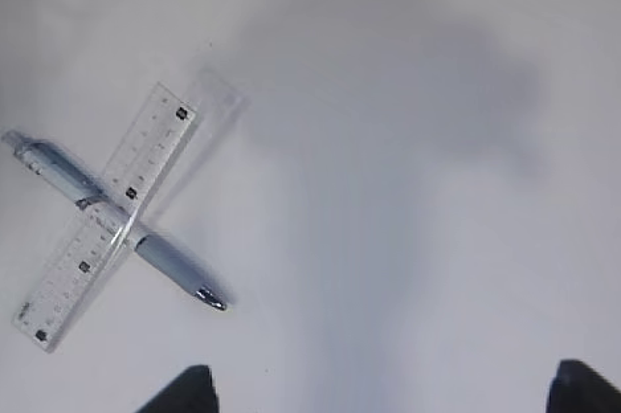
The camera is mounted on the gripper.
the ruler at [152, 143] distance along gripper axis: 0.218 m
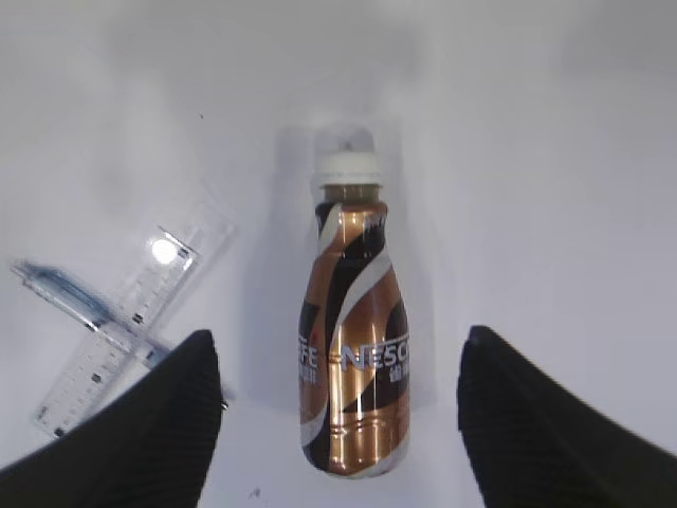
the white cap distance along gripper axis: 0.146 m
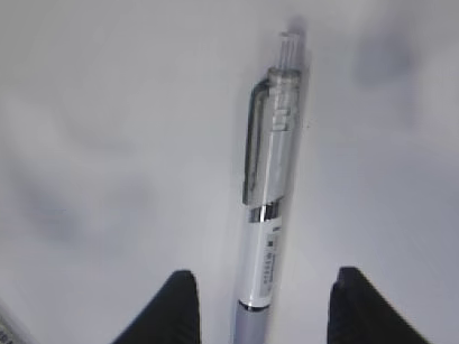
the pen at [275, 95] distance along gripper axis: 0.072 m
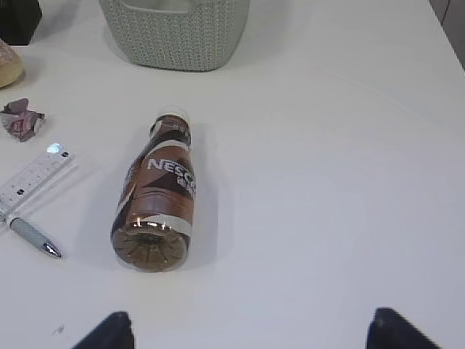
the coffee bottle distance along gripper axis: 0.214 m
